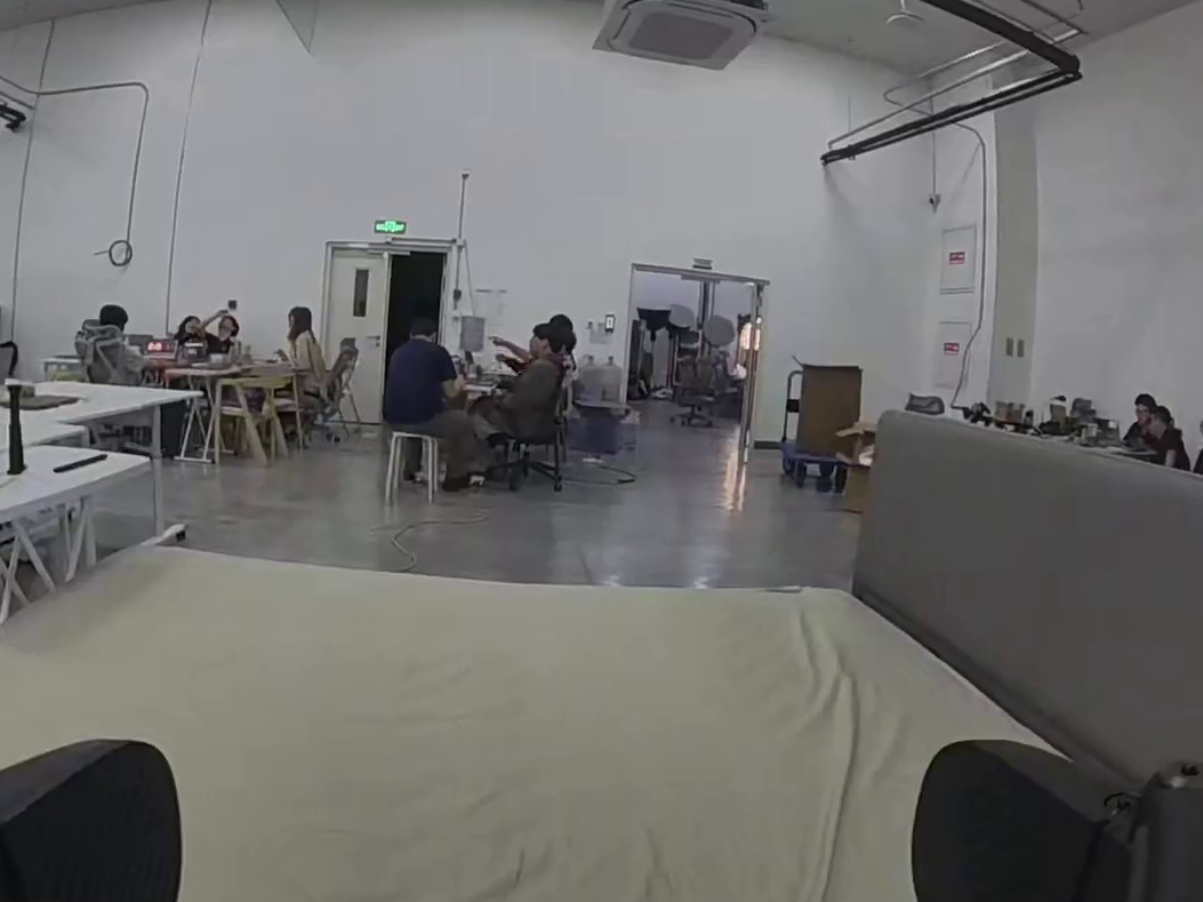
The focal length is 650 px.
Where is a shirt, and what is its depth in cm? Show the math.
Pixel: (419, 372)
Edges: (416, 423), (425, 338)
Size in the image = √((425 − 416)² + (423 − 338)²) = 85 px
Real size ≈ 56.1 cm
Distance from the camera = focal length × real size / size in the image = 650 × 56.1 / 85 = 429.0 cm
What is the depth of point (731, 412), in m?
8.14
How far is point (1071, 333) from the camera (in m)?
5.79
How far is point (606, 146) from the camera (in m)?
7.04
